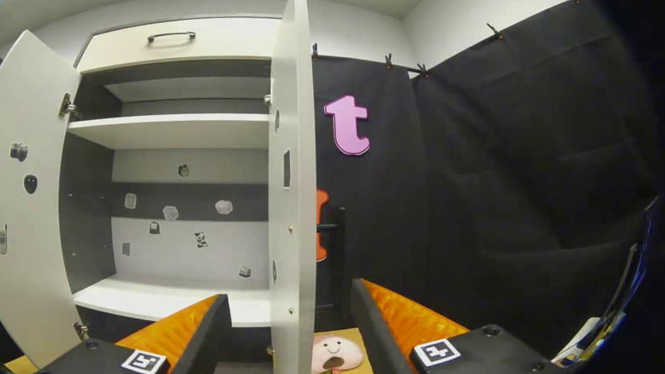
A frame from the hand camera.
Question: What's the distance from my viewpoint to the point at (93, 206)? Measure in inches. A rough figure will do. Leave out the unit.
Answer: 14

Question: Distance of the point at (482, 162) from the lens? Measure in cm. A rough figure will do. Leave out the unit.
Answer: 67

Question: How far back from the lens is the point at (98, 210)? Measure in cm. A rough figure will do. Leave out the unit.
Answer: 37

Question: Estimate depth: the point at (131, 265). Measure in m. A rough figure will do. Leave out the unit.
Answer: 0.43

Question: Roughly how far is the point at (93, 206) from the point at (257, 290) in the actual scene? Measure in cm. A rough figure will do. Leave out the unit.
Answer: 42

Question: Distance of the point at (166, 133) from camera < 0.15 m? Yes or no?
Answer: no

